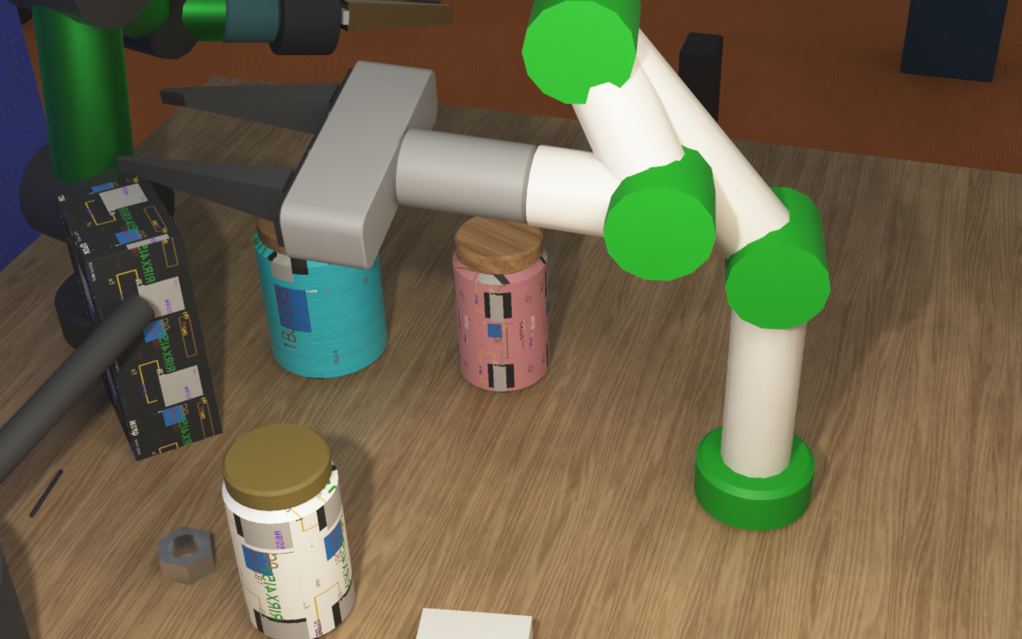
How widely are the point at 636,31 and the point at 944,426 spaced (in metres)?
0.41

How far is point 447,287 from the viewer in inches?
43.74

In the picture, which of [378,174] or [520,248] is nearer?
[378,174]

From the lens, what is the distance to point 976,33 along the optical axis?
3.09 metres

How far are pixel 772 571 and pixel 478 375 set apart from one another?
261mm

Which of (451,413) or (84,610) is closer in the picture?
(84,610)

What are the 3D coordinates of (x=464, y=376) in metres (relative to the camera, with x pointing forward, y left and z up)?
(1.005, 0.035, -0.042)

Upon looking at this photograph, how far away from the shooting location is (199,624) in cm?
82.9

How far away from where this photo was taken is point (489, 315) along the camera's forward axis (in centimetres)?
95.2

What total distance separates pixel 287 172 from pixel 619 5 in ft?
0.66

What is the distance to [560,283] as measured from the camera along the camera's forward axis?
3.643ft

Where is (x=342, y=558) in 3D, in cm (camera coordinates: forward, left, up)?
(79.9, 9.9, -14.1)

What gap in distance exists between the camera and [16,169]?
1528 millimetres

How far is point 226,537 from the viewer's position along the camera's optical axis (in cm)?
88.8

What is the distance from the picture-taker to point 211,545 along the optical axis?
87.3 centimetres

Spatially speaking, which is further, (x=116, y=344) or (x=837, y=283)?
(x=837, y=283)

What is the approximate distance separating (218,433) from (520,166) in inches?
14.17
